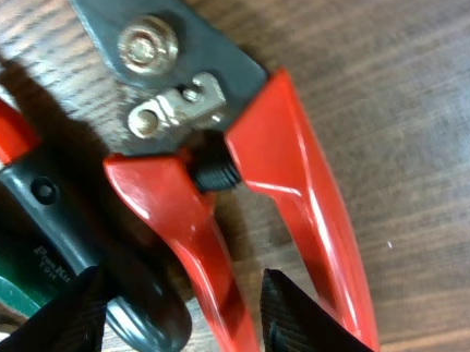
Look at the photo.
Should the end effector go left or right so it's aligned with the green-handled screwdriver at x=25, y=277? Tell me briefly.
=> Confirmed: left.
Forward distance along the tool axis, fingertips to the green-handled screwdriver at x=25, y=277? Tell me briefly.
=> Still 1.0 cm.
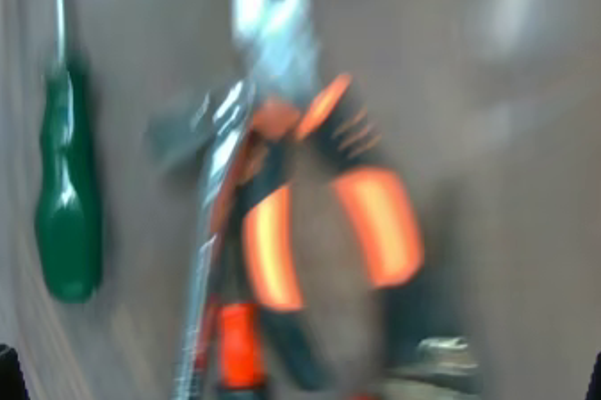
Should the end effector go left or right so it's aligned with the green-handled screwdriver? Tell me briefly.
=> Confirmed: left.
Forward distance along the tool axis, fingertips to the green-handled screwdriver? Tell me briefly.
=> Still 8.2 cm.
